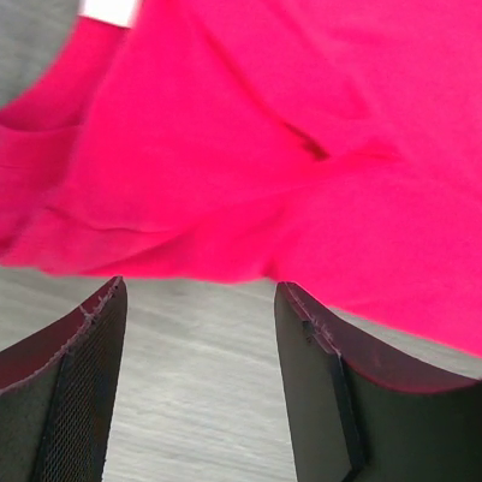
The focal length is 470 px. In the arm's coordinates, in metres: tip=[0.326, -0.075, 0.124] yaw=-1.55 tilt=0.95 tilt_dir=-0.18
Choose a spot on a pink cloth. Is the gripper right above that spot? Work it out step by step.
Pink cloth: at (359, 124)
Spot straight below the gripper: (154, 280)
Gap right in the picture ≈ 0.120 m
Gap up in the picture ≈ 0.089 m
Picture right, in the arm's axes = (cos(yaw), sin(yaw)) = (cos(-1.55), sin(-1.55)) = (0.021, -1.000)
Picture up, in the arm's axes = (-sin(yaw), cos(yaw)) = (1.000, 0.021)
Move = gap right × picture right + gap up × picture up = 0.120 × (0.021, -1.000) + 0.089 × (1.000, 0.021) = (0.092, -0.118) m
Goal = tip + move = (0.326, -0.075) + (0.092, -0.118) = (0.418, -0.193) m
Length of the move = √(0.092² + (-0.118)²) = 0.150 m
Lined up (within 0.02 m)? 0.150 ≥ 0.02, so no
